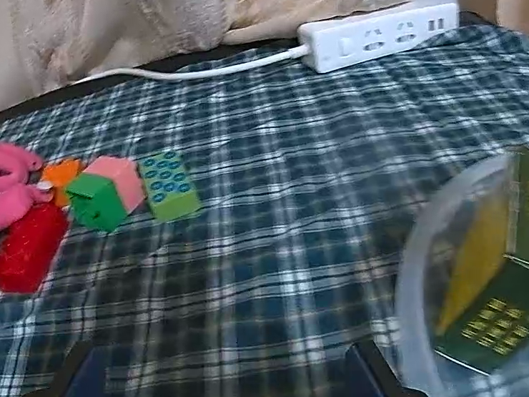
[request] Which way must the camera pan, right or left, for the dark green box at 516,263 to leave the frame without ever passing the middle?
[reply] left
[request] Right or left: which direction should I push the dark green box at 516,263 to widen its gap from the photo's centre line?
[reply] right
